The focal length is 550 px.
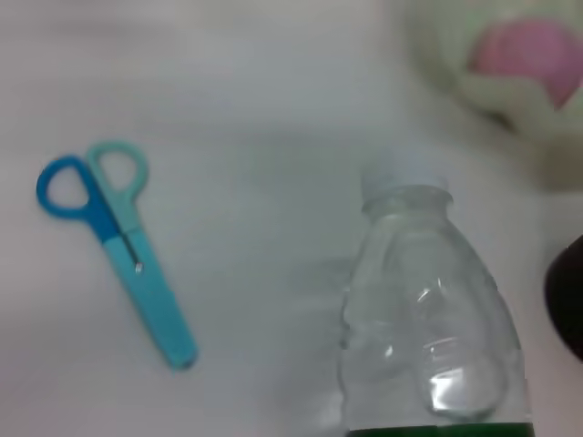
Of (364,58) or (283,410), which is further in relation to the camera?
(364,58)

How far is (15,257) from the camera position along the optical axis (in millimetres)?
254

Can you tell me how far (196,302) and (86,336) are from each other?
0.049m

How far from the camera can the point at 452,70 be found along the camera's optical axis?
0.336 m

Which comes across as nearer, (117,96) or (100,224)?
(100,224)

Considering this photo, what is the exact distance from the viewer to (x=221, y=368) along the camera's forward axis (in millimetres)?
244

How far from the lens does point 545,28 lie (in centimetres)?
31.4

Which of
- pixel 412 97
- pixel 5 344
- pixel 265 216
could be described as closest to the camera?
pixel 5 344

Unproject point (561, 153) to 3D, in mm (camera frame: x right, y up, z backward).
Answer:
(162, 41, -343)

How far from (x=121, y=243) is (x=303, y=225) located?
91 millimetres

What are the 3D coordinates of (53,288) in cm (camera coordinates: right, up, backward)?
(-11.0, -3.1, -25.0)

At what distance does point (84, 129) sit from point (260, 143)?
9.4 centimetres

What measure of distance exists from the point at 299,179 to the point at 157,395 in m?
0.133

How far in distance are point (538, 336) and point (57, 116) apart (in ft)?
0.897

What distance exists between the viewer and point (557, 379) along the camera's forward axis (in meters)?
0.267

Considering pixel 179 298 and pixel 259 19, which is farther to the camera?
pixel 259 19

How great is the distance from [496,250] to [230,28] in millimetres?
211

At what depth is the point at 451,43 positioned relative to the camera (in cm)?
31.7

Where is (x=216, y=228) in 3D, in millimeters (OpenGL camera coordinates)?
(-41, -5, -279)

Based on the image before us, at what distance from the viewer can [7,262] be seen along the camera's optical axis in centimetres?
25.3

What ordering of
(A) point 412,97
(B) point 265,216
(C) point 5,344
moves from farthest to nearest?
(A) point 412,97
(B) point 265,216
(C) point 5,344

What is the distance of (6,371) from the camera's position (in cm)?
22.9

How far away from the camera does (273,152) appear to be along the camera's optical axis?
309mm
